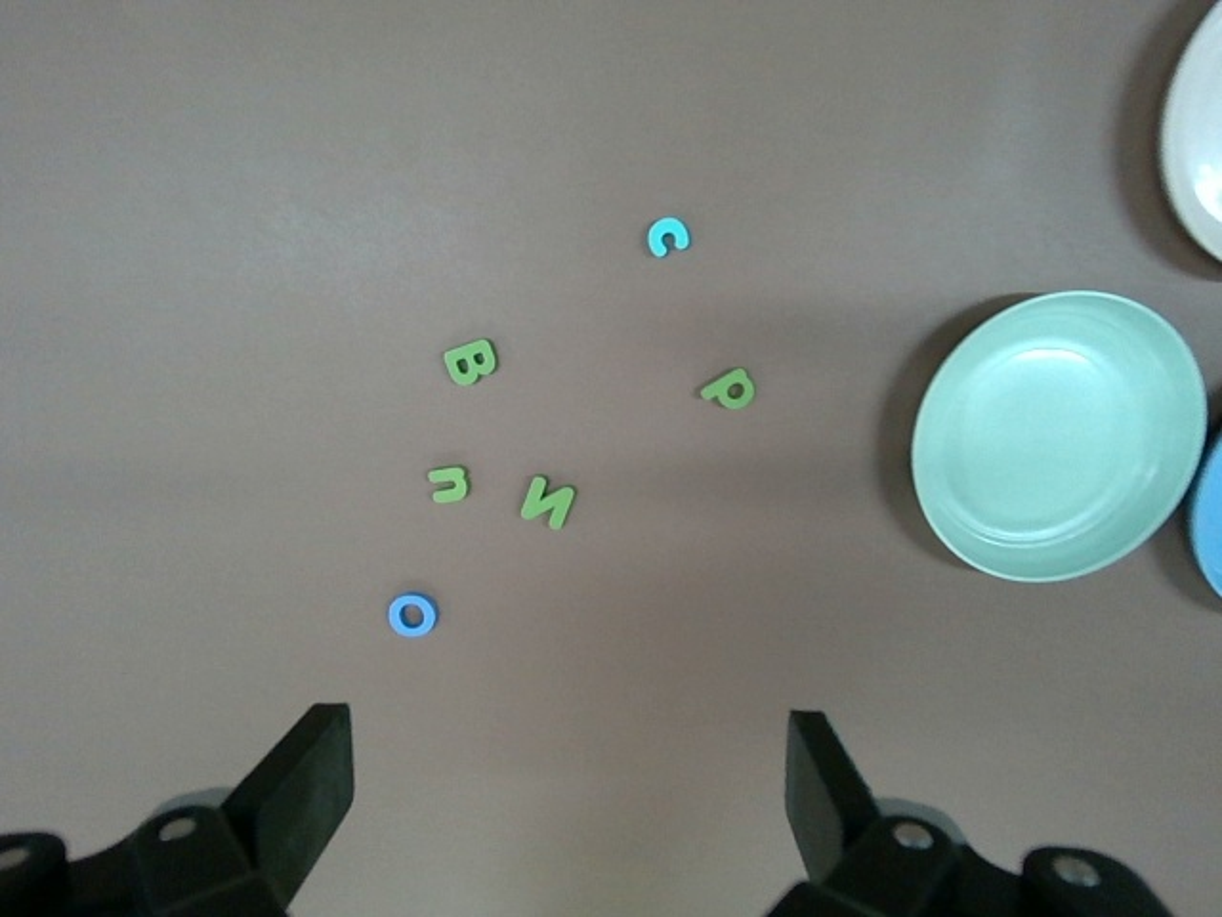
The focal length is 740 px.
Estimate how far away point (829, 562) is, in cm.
53.3
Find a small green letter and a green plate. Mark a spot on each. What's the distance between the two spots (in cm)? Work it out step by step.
Small green letter: pixel (472, 362), depth ≈ 48.2 cm
Green plate: pixel (1058, 438), depth ≈ 51.1 cm
Offset across the image ≈ 40.4 cm
Depth offset = 51.1 − 48.2 = 2.9 cm
Distance = √(offset across the image² + depth offset²) = √(40.4² + 2.9²) = 40.5 cm
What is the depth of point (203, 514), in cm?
50.7
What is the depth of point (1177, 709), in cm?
57.5
